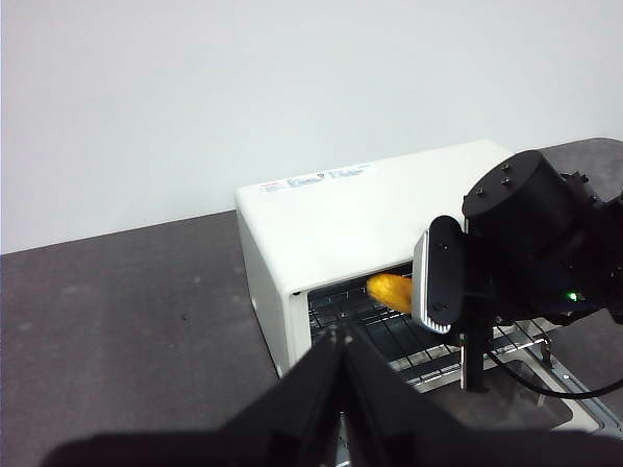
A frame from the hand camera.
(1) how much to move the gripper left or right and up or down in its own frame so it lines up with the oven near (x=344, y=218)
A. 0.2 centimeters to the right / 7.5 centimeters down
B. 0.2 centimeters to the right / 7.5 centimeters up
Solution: A. 0.2 centimeters to the right / 7.5 centimeters down
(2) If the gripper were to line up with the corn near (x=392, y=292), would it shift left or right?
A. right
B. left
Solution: A. right
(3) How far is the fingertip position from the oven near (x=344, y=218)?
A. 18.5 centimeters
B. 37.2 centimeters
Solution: B. 37.2 centimeters
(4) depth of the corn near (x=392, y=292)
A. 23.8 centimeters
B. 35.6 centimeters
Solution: B. 35.6 centimeters
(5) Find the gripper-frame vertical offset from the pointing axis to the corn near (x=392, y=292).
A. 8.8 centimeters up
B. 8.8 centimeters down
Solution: B. 8.8 centimeters down
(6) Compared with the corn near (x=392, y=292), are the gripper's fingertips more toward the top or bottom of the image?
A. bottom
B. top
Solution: A. bottom
